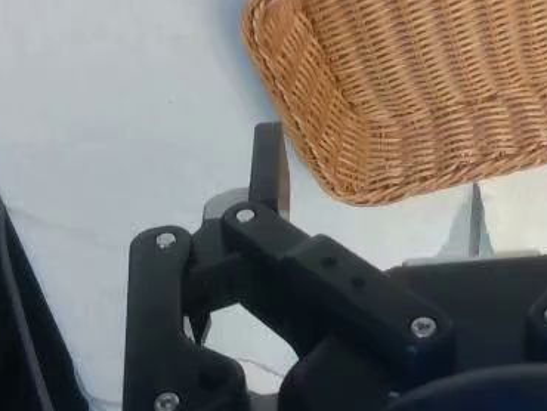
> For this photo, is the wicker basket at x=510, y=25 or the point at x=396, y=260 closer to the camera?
wicker basket at x=510, y=25
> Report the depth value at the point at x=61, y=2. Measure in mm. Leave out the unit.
614
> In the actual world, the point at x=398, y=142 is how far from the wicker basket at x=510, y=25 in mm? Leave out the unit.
113
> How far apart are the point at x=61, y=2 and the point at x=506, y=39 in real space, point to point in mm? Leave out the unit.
294
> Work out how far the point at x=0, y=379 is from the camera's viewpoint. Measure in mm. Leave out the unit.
1232
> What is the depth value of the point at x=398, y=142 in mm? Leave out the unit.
641
